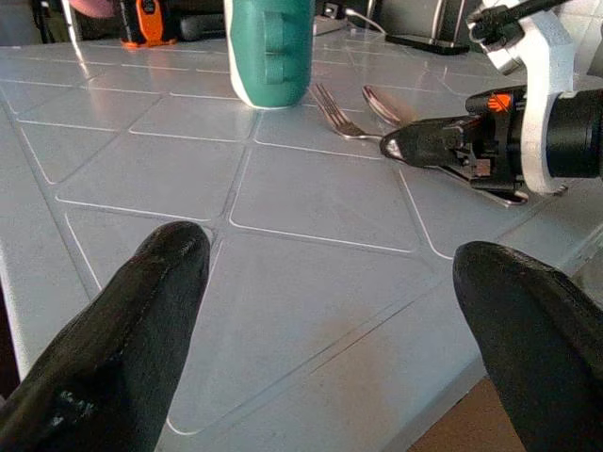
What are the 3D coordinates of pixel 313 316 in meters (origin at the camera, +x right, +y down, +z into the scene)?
(0.003, 0.037, 0.154)

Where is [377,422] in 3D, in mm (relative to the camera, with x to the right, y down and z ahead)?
(23, 62, 119)

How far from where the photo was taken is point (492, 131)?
220mm

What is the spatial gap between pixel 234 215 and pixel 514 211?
0.542 ft

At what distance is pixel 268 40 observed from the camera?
0.31 meters

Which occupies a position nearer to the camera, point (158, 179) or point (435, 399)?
point (435, 399)

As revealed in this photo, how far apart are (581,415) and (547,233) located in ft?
0.58

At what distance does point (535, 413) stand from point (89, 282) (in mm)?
166

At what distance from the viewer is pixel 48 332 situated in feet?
0.47

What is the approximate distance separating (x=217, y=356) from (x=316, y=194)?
12.3 centimetres

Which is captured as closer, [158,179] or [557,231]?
[557,231]

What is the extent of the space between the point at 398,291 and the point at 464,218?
77 millimetres

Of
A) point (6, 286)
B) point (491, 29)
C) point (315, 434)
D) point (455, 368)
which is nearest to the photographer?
point (315, 434)

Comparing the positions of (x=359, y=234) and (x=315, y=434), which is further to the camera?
(x=359, y=234)

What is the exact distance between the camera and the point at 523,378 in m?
0.07

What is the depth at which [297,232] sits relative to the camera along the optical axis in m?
0.20

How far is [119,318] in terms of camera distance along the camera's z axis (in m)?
0.06

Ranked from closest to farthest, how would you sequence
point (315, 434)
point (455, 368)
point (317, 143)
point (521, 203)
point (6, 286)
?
point (315, 434) < point (455, 368) < point (6, 286) < point (521, 203) < point (317, 143)

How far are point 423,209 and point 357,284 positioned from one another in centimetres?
7.9

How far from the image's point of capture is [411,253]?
190 mm

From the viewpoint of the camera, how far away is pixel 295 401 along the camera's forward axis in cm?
12.4

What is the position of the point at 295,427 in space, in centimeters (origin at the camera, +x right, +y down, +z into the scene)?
(-0.3, 6.2, 11.7)

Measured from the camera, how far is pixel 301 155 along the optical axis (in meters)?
0.28
